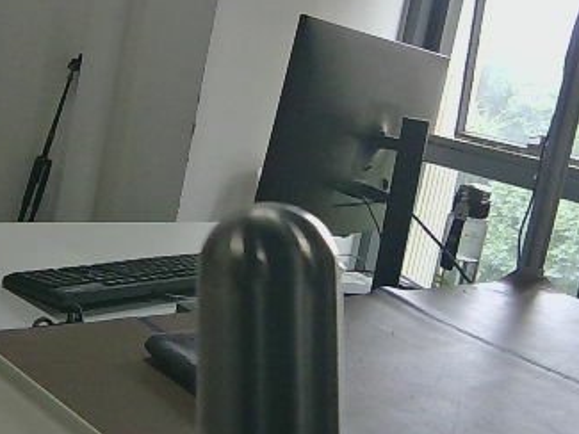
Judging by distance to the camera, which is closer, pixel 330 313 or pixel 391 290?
pixel 330 313

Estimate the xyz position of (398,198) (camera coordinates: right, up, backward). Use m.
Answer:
(0.168, 0.030, -1.319)

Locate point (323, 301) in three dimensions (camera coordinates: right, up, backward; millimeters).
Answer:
(5, -12, -116)

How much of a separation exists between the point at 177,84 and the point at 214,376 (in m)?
2.43

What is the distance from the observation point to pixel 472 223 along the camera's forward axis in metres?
1.44

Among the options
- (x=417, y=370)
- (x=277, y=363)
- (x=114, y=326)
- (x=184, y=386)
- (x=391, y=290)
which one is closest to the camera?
(x=277, y=363)

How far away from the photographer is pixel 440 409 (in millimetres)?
791

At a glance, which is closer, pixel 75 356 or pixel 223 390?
pixel 223 390

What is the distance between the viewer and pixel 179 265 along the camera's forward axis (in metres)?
1.34

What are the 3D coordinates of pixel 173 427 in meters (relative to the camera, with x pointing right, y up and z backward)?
(-0.088, -0.159, -0.633)

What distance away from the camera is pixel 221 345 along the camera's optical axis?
114 millimetres

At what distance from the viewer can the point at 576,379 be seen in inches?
38.14

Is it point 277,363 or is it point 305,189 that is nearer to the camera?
point 277,363

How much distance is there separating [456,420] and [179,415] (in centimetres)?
26.5

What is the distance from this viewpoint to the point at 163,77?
2.52 m

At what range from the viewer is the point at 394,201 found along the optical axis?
1321 millimetres

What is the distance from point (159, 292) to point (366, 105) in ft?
1.39

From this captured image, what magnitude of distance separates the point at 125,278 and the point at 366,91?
1.511ft

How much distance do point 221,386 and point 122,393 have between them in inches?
23.06

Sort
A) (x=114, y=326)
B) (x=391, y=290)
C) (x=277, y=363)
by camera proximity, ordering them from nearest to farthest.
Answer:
(x=277, y=363), (x=114, y=326), (x=391, y=290)

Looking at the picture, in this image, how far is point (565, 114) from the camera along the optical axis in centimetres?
139.2

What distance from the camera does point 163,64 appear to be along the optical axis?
2.52 m

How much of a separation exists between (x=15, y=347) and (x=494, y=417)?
44.0 centimetres
